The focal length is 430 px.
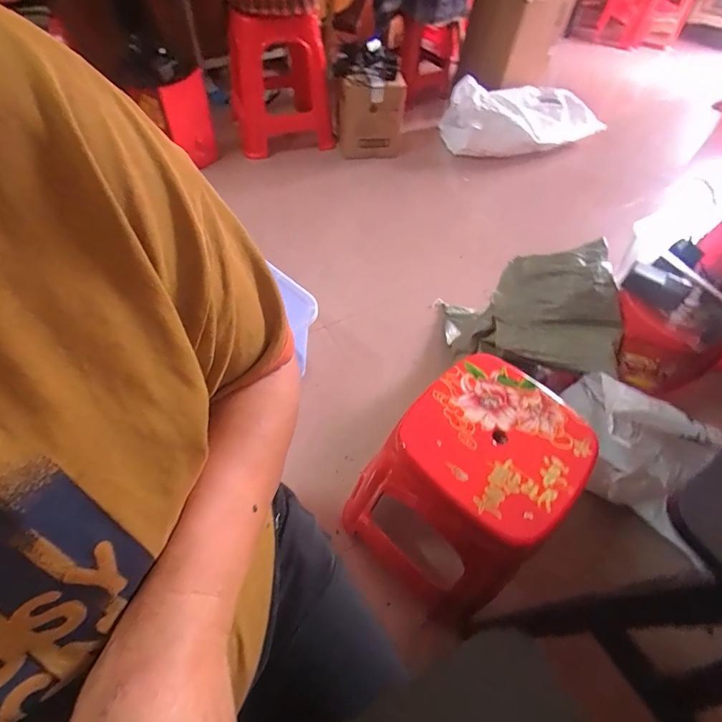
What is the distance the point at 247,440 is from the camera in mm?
284

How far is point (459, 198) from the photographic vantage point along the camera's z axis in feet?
5.557

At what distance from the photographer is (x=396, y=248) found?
1615 mm

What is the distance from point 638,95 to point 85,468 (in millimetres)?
2888

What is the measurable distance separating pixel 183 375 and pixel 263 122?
188.6 centimetres

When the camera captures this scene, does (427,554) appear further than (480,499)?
Yes

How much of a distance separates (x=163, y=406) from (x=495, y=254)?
4.685 ft

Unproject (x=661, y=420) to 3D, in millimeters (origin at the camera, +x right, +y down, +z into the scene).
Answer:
(582, 116, 836)

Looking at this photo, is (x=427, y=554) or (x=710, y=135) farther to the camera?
(x=710, y=135)

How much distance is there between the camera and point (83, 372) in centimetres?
17.6

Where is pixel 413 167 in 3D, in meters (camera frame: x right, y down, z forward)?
(0.222, -0.818, 1.821)

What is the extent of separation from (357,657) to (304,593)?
0.073 m

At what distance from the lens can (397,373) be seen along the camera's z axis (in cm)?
130.1

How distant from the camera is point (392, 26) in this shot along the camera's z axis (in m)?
1.866

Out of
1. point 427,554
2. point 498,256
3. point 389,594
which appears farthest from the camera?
point 498,256

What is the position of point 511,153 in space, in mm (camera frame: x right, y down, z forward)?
(622, -855, 1778)

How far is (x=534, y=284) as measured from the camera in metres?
1.018

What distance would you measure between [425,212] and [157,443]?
163.5 cm

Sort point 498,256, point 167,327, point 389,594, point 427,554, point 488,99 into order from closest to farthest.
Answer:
point 167,327, point 389,594, point 427,554, point 498,256, point 488,99

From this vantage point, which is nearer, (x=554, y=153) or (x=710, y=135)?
(x=554, y=153)

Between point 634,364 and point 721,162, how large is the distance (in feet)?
5.606

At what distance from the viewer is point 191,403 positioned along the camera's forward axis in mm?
216

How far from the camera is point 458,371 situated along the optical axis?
71.2cm
